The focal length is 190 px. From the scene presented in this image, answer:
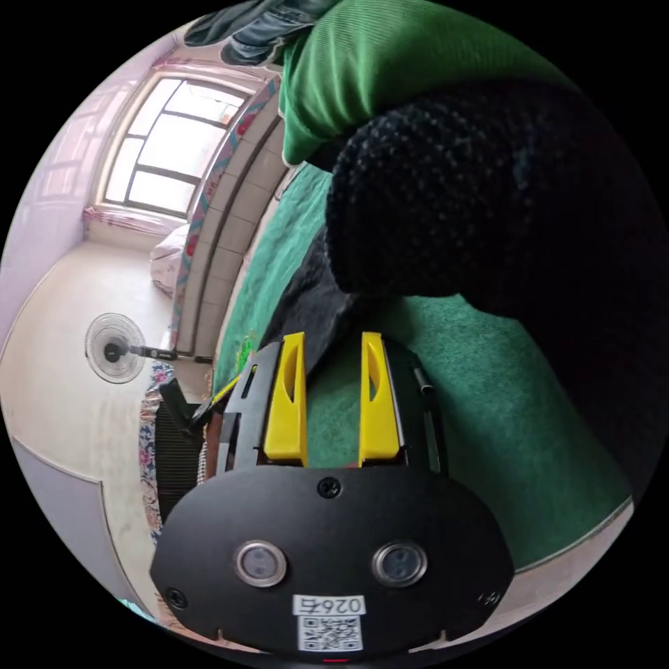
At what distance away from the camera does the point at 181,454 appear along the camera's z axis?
1305 millimetres

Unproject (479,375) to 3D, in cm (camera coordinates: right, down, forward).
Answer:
(12.2, 3.0, 13.8)

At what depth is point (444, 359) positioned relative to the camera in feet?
0.544

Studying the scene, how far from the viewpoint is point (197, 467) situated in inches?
52.18

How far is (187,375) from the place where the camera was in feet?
6.439

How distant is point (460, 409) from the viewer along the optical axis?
5.67 inches

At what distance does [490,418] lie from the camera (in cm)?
12.2

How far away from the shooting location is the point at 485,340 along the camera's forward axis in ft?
0.452

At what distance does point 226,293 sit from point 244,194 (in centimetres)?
97.5

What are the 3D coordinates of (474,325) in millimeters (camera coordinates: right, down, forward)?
(123, -14, 147)

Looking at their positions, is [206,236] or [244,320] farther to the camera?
[206,236]

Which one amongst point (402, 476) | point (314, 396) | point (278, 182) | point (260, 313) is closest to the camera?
point (402, 476)

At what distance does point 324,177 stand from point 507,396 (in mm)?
582

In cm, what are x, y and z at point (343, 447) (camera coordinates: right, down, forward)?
(1.0, 13.9, 23.5)

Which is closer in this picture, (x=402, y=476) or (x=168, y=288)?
(x=402, y=476)

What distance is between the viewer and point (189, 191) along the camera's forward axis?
2485 mm

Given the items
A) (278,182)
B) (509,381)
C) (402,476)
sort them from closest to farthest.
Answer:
(402,476)
(509,381)
(278,182)

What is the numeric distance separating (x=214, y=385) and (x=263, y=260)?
3.066ft

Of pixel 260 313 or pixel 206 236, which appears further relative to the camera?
pixel 206 236

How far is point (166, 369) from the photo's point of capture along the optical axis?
1743 mm

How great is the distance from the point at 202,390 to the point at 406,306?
2.449 m

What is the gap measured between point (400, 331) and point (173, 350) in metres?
2.642

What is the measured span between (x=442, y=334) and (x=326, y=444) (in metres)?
0.213
